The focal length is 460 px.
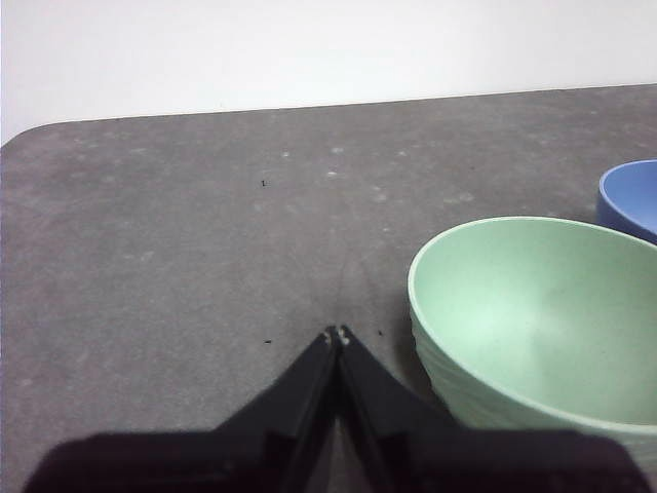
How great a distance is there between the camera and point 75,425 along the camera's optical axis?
26.0 cm

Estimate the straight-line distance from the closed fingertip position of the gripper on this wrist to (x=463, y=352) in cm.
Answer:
16.6

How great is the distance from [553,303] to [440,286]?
0.079m

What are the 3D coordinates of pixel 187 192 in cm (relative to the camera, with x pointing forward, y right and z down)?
(50.7, -16.2, -5.9)

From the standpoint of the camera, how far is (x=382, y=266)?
1.246 ft

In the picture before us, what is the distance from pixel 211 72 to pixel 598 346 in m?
0.658

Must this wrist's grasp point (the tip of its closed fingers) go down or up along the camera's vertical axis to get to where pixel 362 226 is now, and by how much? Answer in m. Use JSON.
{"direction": "up", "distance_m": 0.046}

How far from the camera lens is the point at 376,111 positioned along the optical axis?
2.435 ft

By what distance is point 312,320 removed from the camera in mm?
327

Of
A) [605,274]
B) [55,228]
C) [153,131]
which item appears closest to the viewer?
[605,274]

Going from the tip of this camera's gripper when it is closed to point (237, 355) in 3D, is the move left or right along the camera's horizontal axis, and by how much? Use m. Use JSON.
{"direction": "left", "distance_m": 0.064}

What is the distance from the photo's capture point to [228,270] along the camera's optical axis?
38.1 cm

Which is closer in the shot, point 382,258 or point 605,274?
point 605,274

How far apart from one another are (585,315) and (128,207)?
16.55 inches

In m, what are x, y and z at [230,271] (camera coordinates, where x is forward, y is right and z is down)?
(0.380, -0.086, 0.020)

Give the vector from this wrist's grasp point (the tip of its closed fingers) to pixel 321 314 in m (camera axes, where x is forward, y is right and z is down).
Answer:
(0.199, -0.010, 0.021)

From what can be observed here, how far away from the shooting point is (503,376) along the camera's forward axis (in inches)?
10.63

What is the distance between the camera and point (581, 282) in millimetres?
281

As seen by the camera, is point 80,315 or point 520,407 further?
point 80,315

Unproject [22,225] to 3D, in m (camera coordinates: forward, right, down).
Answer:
(0.454, -0.304, -0.021)

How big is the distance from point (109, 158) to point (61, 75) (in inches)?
8.20

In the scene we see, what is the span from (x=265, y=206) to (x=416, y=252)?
6.57 inches

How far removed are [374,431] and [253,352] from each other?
236mm

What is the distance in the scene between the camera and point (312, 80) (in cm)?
75.4

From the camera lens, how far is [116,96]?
0.723m

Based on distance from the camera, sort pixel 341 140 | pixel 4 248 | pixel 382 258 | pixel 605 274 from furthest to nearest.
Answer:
1. pixel 341 140
2. pixel 4 248
3. pixel 382 258
4. pixel 605 274

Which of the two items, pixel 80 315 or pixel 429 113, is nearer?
pixel 80 315
